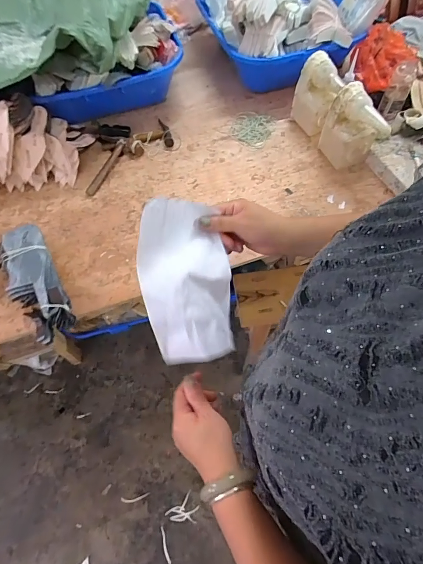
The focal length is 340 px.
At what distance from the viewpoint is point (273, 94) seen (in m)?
1.266

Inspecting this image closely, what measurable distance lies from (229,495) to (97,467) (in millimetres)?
1189

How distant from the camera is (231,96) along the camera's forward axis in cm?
130.7

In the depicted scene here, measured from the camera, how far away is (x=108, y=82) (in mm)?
1093

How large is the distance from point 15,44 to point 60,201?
0.493 metres

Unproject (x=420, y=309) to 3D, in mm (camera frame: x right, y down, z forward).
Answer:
(136, 18, 222)

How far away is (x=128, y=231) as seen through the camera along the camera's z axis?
99.9cm

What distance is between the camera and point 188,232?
0.454m

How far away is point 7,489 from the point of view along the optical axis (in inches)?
50.48

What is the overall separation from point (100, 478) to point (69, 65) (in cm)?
145.1

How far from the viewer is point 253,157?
3.692ft

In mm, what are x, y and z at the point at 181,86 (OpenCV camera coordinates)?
(-121, -790, 1377)

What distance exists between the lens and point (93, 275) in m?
0.931

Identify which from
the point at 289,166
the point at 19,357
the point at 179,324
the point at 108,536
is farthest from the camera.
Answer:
the point at 19,357

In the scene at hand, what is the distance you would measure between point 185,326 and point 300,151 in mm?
931

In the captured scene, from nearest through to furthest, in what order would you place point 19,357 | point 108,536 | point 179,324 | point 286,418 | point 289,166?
point 286,418
point 179,324
point 289,166
point 108,536
point 19,357

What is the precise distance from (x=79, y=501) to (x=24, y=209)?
109.0 centimetres

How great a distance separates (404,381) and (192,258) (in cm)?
29.2

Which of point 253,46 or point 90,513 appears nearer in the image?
point 253,46

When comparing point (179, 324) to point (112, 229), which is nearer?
point (179, 324)

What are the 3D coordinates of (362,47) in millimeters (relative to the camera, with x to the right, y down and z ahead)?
(542, -844, 1228)

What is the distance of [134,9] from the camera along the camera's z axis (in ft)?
3.504
